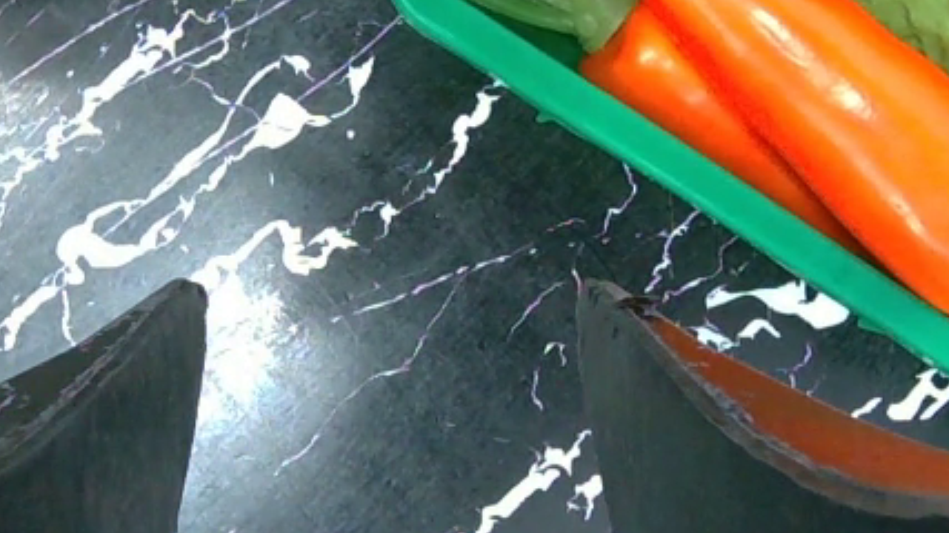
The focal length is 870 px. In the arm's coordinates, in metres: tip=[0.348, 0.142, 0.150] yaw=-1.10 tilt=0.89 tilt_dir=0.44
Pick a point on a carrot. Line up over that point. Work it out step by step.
Carrot: pixel (896, 149)
Where the gripper would land: (386, 261)
Error right in the image ≈ 0.125 m
Error up in the image ≈ 0.030 m
Image right, in the arm's axes = (cos(yaw), sin(yaw)) = (cos(-1.10), sin(-1.10)) = (0.454, -0.891)
Image up, in the arm's axes = (-sin(yaw), cos(yaw)) = (0.891, 0.454)
Move = error right * image right + error up * image up = 0.125 * (0.454, -0.891) + 0.030 * (0.891, 0.454) = (0.083, -0.098) m
Target = tip + move = (0.348, 0.142) + (0.083, -0.098) = (0.431, 0.044) m
Length of the move = sqrt(0.083^2 + (-0.098)^2) = 0.128 m
Lined up before moving (within 0.02 m)? 0.128 >= 0.02, so no
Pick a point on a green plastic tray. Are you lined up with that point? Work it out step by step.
Green plastic tray: pixel (516, 56)
Where the gripper would land: (386, 261)
Error right in the image ≈ 0.033 m
Error up in the image ≈ 0.055 m
Image right, in the arm's axes = (cos(yaw), sin(yaw)) = (cos(-1.10), sin(-1.10)) = (0.454, -0.891)
Image up, in the arm's axes = (-sin(yaw), cos(yaw)) = (0.891, 0.454)
Move = error right * image right + error up * image up = 0.033 * (0.454, -0.891) + 0.055 * (0.891, 0.454) = (0.064, -0.004) m
Target = tip + move = (0.348, 0.142) + (0.064, -0.004) = (0.412, 0.138) m
Length of the move = sqrt(0.064^2 + (-0.004)^2) = 0.064 m
Lined up (within 0.02 m)? 0.064 >= 0.02, so no
